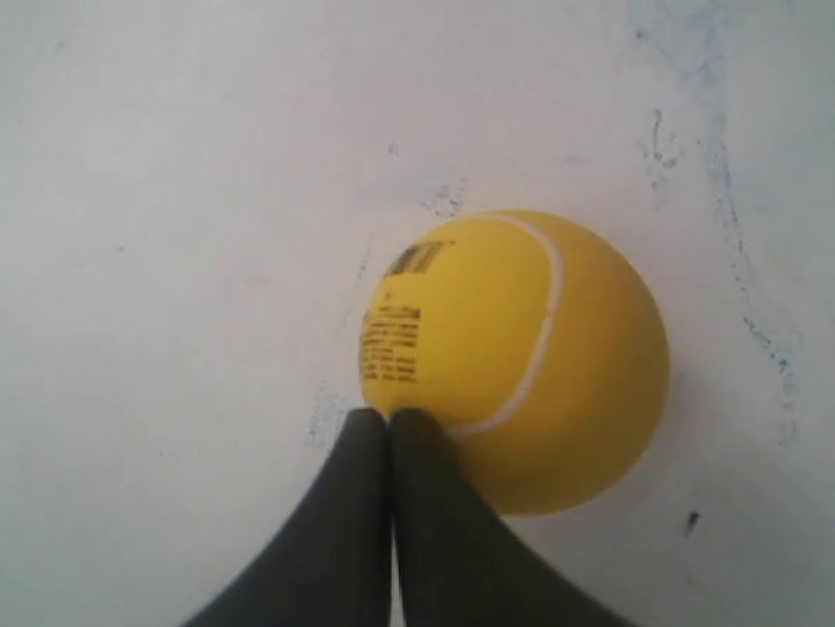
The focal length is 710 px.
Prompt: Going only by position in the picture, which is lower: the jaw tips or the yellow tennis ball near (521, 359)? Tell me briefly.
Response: The jaw tips are lower in the picture.

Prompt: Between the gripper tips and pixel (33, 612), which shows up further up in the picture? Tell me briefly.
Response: The gripper tips are further up in the picture.

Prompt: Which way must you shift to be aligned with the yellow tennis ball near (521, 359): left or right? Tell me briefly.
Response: Right, no doubt.

